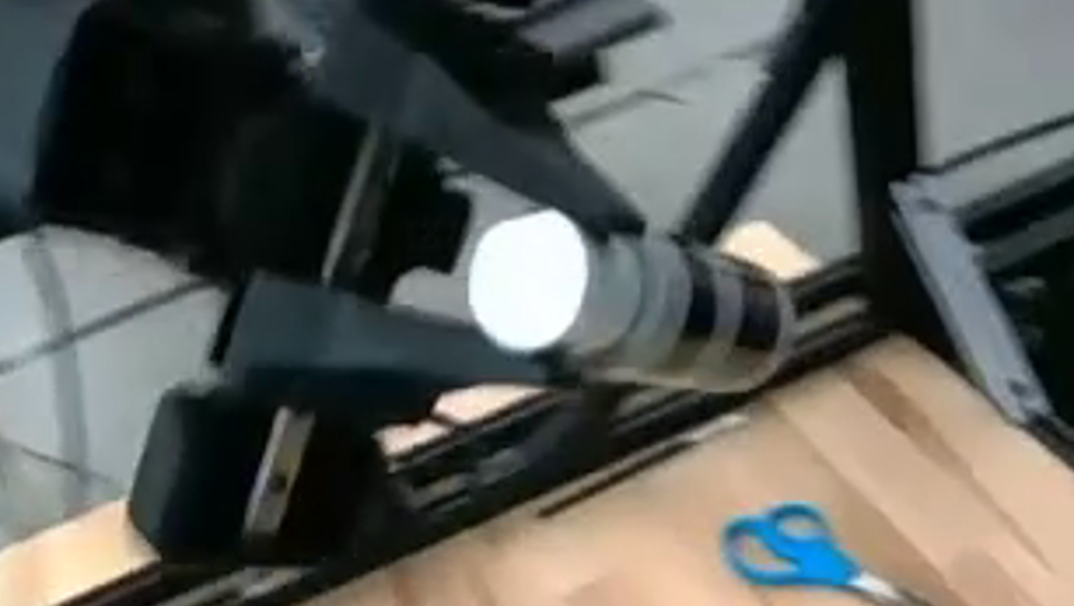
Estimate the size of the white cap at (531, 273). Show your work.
True span ~ 2.6 cm
Endpoints: (531, 215), (531, 352)
Span in pixels = 352 - 215 = 137 px
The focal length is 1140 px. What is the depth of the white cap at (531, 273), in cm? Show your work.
Depth = focal length * true span / span in pixels = 1140 * 2.6 / 137 = 21.6 cm
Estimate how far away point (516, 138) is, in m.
0.22
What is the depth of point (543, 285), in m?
0.21
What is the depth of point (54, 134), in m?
0.23
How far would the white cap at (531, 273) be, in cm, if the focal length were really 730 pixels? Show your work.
Depth = focal length * true span / span in pixels = 730 * 2.6 / 137 = 13.9 cm
